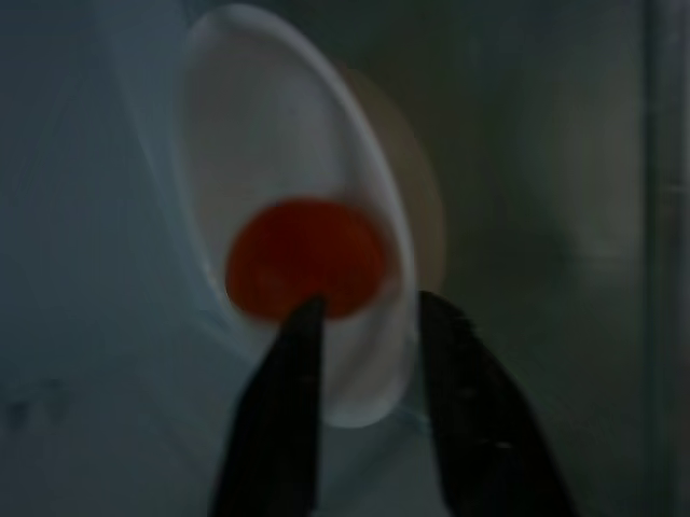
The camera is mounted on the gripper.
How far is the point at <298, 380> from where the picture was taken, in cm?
7.9
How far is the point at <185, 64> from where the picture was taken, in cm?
14.8
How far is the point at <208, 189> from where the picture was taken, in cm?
20.4
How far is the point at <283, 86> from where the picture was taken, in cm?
14.8
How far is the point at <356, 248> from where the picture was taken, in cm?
12.2
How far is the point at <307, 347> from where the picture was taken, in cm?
8.6
